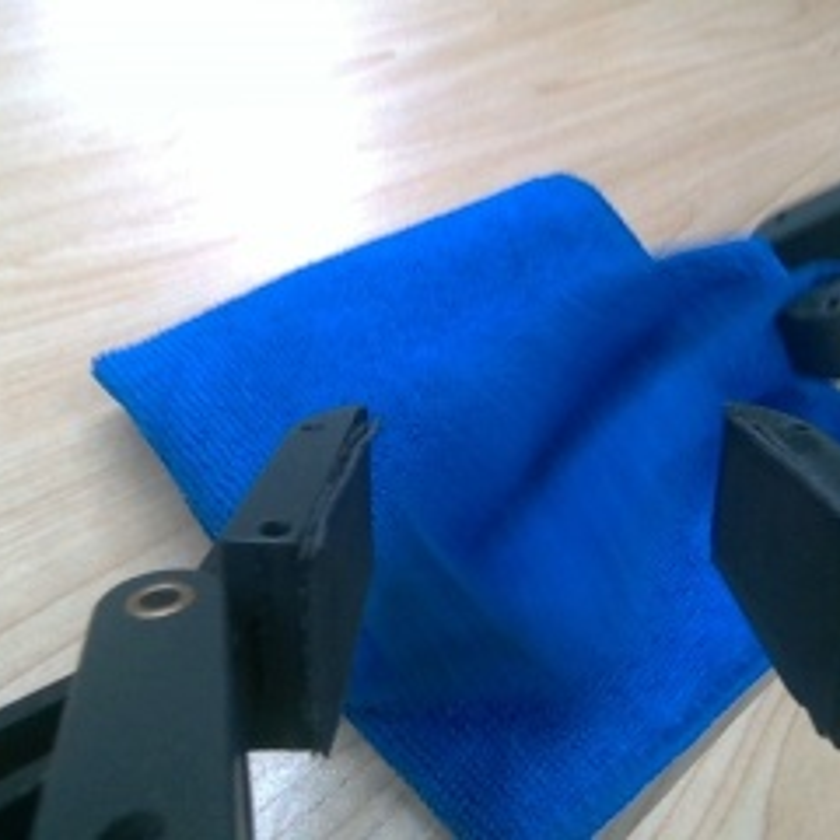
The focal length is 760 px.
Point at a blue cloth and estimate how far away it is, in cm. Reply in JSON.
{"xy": [523, 610], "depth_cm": 14.9}
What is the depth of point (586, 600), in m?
0.16
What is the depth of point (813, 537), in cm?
7.6
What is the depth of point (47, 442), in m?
0.18
